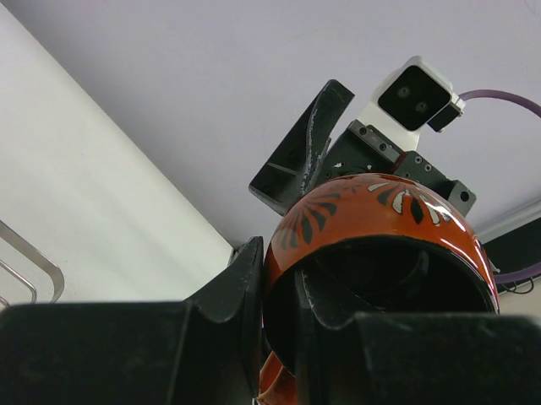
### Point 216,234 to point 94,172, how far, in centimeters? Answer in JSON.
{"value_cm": 29.9}

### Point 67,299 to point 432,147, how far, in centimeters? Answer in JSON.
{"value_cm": 70.0}

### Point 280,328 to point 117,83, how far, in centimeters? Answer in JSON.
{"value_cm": 71.5}

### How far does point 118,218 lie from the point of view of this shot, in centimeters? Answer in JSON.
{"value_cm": 52.9}

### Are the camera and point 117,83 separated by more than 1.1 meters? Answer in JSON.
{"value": false}

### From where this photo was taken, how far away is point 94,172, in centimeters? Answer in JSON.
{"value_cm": 53.8}

